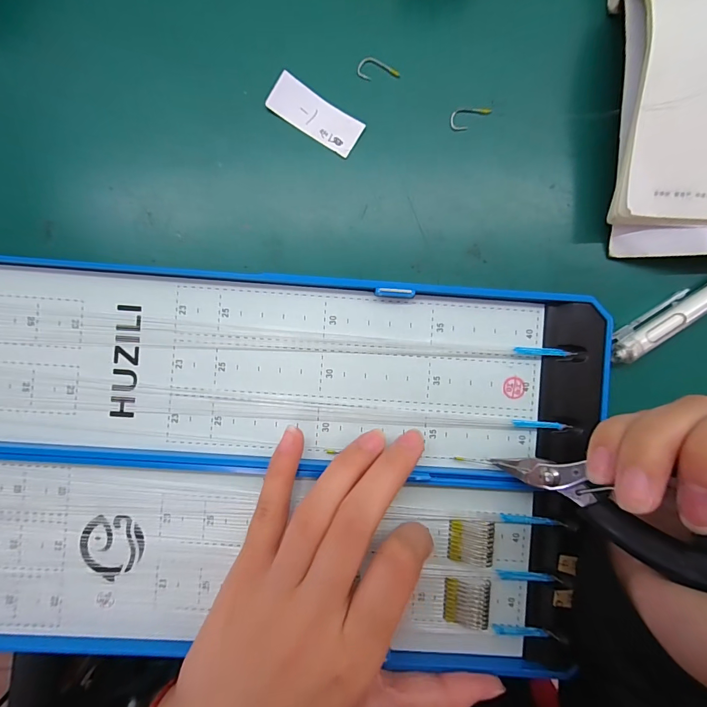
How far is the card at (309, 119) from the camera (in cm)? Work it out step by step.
Endpoints: (273, 86), (356, 143)
Real size ≈ 4.8 cm
Apparent size = sqrt((356 - 273)^2 + (143 - 86)^2) = 101 px
Focal length ≈ 370 px
Distance from the camera = focal length * real size / apparent size = 370 * 4.8 / 101 = 17.6 cm
